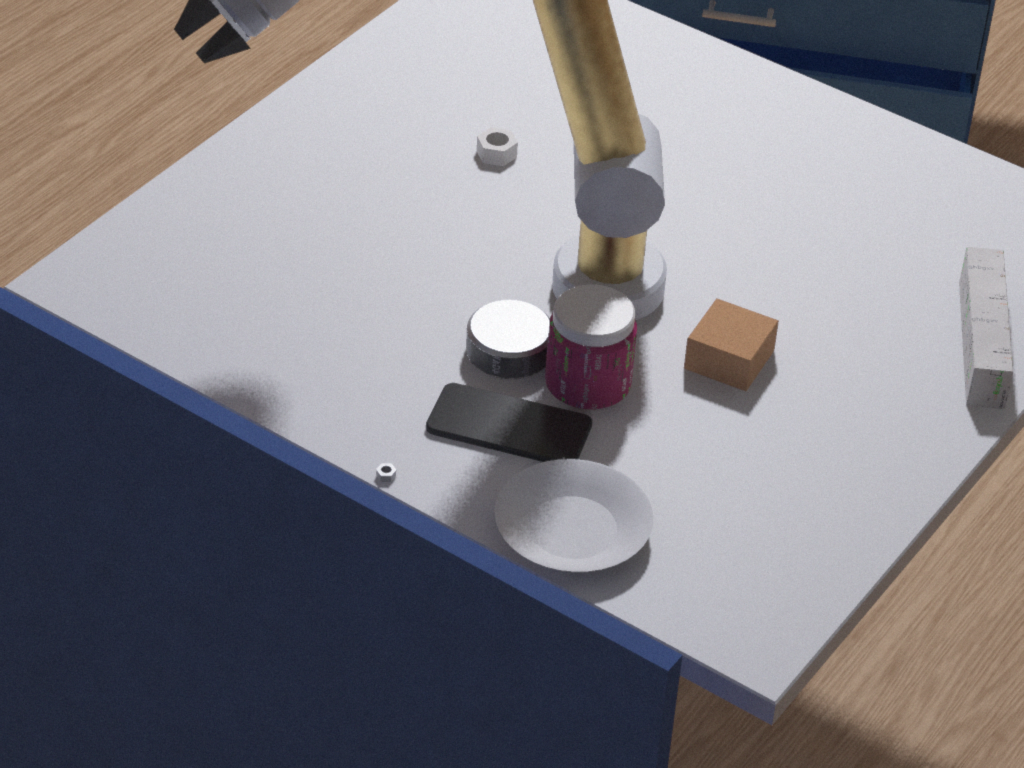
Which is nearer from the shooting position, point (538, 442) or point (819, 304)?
point (538, 442)

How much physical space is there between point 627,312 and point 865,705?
869 mm

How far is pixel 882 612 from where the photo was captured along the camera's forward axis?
10.704 ft

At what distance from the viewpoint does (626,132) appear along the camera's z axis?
2.487m

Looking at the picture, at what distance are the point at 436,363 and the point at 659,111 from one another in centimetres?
48.9

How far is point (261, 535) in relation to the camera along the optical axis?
84.93 inches

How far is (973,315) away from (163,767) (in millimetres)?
895

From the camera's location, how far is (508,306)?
256.9 cm

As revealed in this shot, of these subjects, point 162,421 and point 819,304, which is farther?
point 819,304

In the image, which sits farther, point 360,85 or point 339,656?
point 360,85

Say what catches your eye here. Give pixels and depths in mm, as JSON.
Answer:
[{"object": "nut", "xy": [388, 475], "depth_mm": 2423}, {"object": "jar", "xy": [591, 347], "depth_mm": 2460}]

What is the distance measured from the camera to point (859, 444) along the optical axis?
249.6 centimetres

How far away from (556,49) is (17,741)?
875 millimetres

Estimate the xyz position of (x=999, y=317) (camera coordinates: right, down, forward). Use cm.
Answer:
(47.7, -6.5, 256.9)

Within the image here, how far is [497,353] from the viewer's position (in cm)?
252.0

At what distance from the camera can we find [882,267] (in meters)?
2.696

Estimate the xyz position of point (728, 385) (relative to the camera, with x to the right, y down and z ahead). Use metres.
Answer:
(0.210, 0.001, 2.550)

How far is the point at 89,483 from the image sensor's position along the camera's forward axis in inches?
89.45
